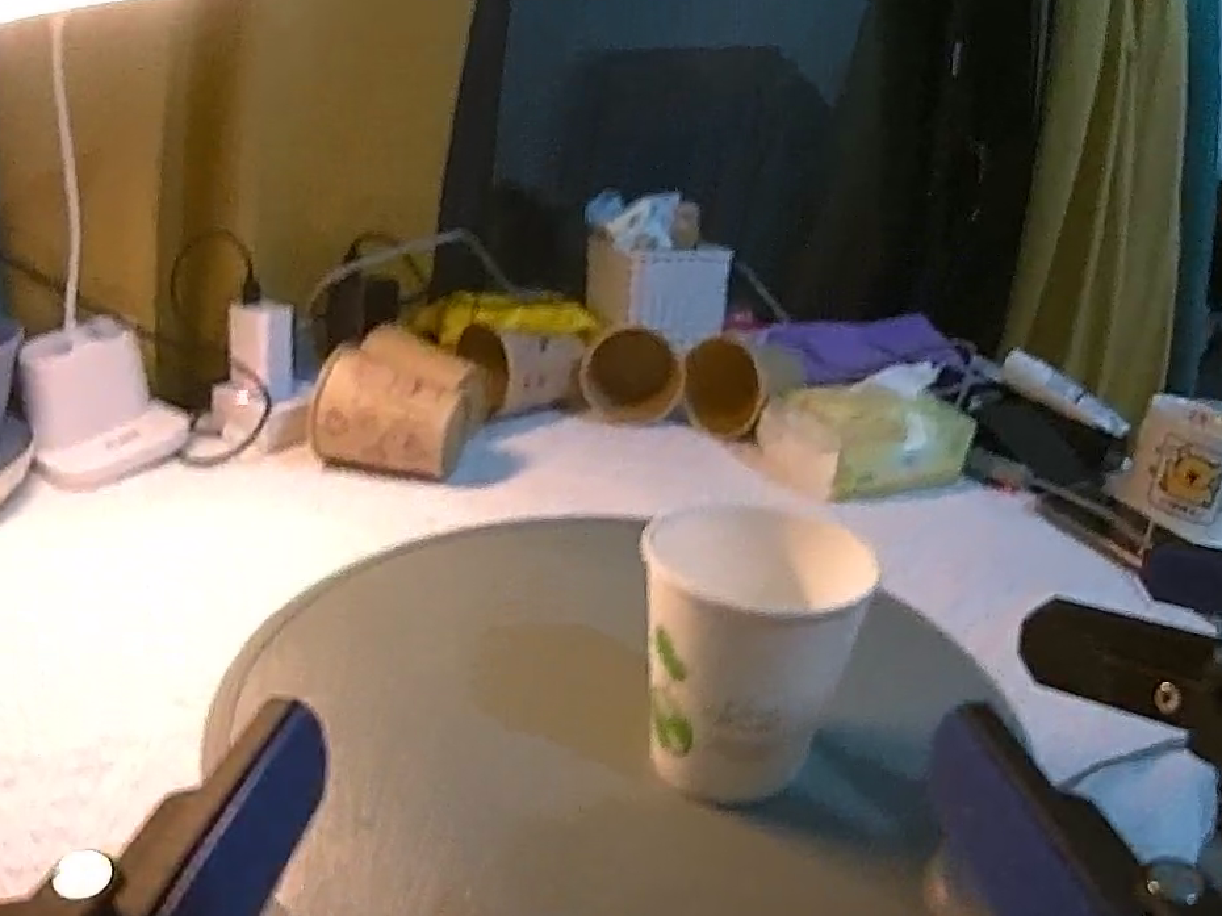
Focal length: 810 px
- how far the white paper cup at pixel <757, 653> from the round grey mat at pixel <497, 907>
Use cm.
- 10.4 cm
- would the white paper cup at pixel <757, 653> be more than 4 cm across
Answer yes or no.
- yes
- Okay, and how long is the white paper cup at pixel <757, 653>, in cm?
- About 9.8 cm, I think.
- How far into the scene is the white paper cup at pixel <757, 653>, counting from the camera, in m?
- Somewhere near 0.217 m.
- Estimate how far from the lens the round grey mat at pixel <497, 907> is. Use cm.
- Its depth is about 20.5 cm.
